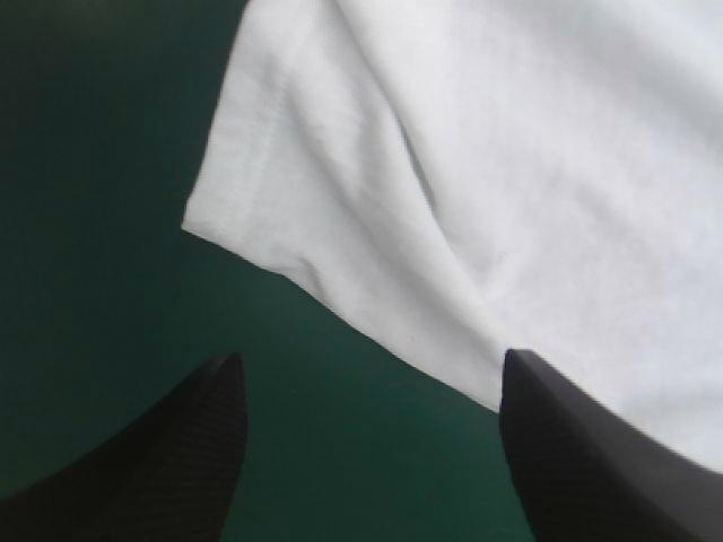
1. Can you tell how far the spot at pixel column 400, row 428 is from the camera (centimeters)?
20.7 centimeters.
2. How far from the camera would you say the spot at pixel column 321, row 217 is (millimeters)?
The camera is 188 millimeters from the spot at pixel column 321, row 217.
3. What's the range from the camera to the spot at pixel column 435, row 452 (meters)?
Somewhere near 0.208 meters.
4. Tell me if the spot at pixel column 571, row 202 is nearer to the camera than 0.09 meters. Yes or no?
No.
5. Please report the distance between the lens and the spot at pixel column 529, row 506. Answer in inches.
Around 4.2 inches.
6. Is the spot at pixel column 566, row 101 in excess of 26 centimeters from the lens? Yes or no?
No.
